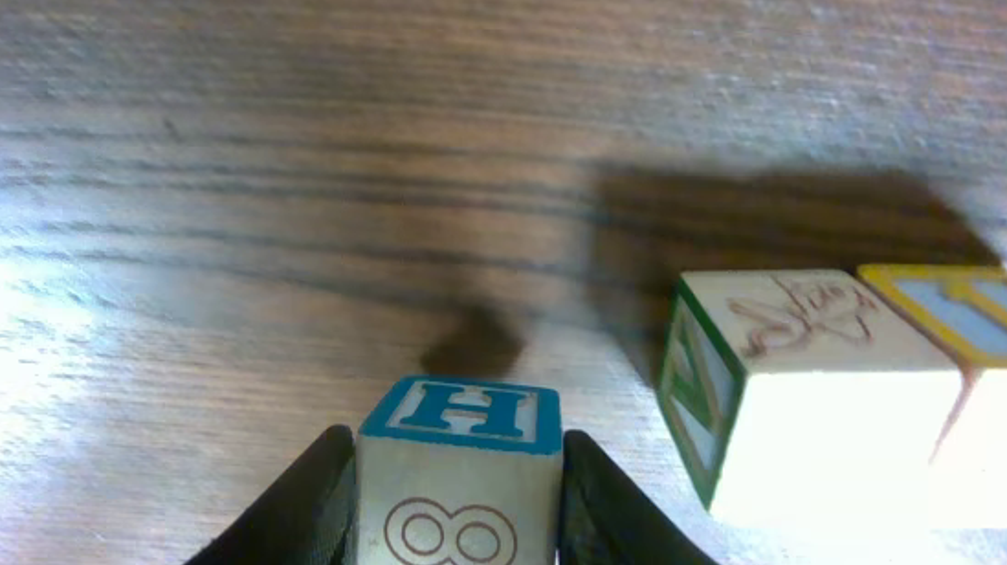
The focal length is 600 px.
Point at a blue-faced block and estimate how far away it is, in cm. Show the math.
Pixel: (461, 461)
Edge pixels: (358, 473), (559, 477)
Size in the image = √((559 - 358)² + (477 - 473)²) = 201 px
True size ≈ 2.8 cm
Distance = focal length × true size / size in the image = 600 × 2.8 / 201 = 8.4 cm
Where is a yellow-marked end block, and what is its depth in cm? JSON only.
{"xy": [974, 307], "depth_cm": 9.4}
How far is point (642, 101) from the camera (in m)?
0.094
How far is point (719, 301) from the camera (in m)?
0.097
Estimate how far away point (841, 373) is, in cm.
8.0
